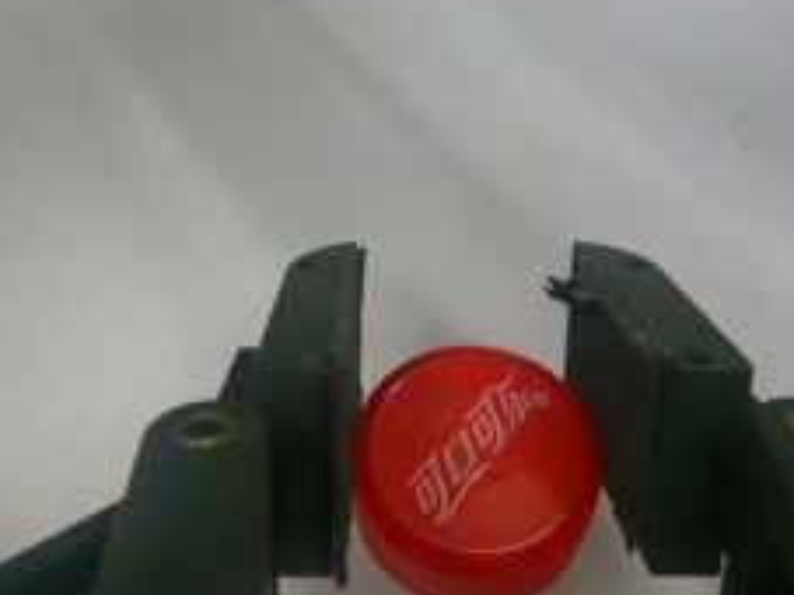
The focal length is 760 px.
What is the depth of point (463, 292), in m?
0.132
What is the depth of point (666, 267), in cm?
13.0
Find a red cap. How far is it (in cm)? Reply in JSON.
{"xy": [473, 477], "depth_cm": 7.2}
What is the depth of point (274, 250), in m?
0.141
